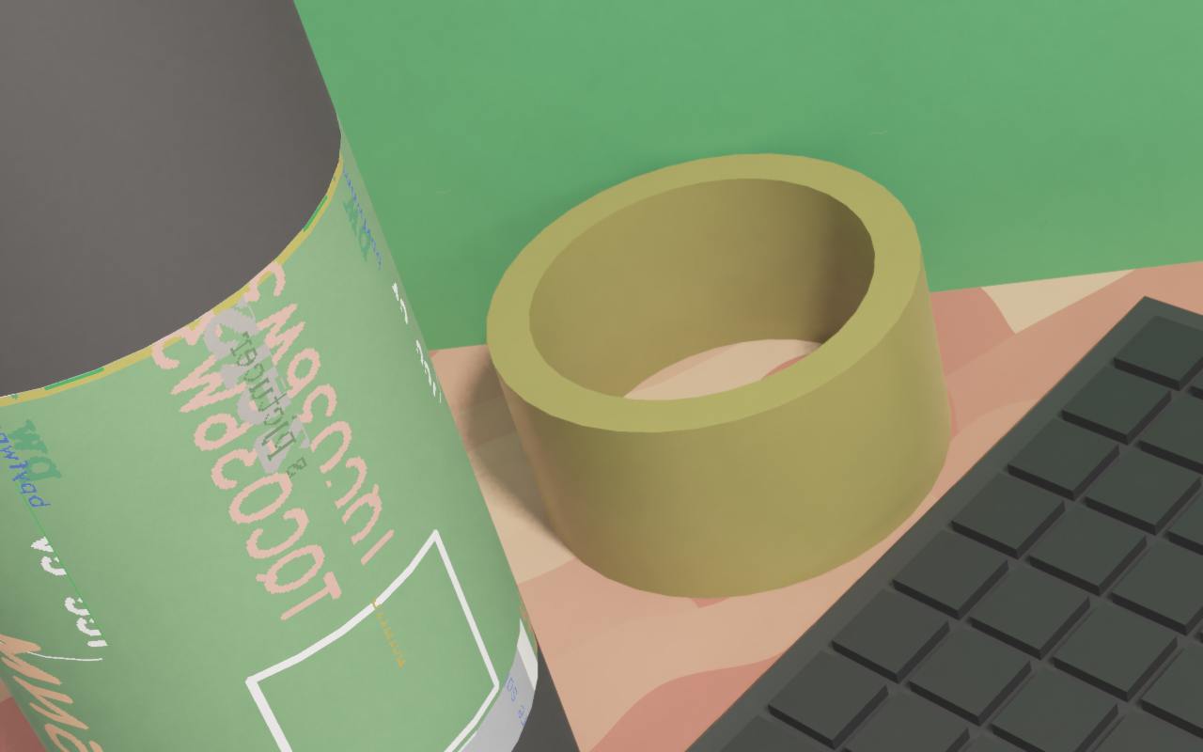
> Which is at a greater distance from the camera, point (378, 274) or point (1076, 164)? Tell me briefly.
Point (1076, 164) is more distant.
> Which is at a greater distance from the camera, point (232, 158) or point (388, 604)? Tell me briefly.
Point (388, 604) is more distant.
> Which is at a greater distance from the camera, point (286, 228) or point (910, 359)? Tell me briefly.
Point (910, 359) is more distant.
> How far away does point (226, 370) sit from the point where this was shot? Report lengths in inches. A rough figure will do. Tell me briefly.
Its depth is about 11 in.
